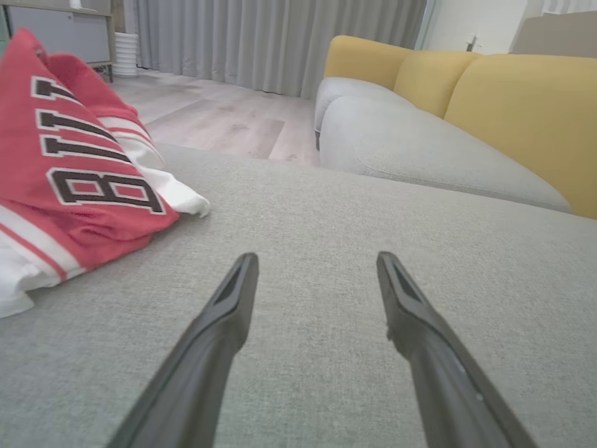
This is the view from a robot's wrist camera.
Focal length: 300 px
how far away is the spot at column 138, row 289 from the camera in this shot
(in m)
0.202m.
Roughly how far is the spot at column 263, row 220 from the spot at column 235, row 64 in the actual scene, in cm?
371.5cm.
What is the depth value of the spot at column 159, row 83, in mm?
2907mm.
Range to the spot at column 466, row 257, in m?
0.277m.
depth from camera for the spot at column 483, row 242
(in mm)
306mm.
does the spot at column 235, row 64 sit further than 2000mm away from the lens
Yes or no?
Yes.
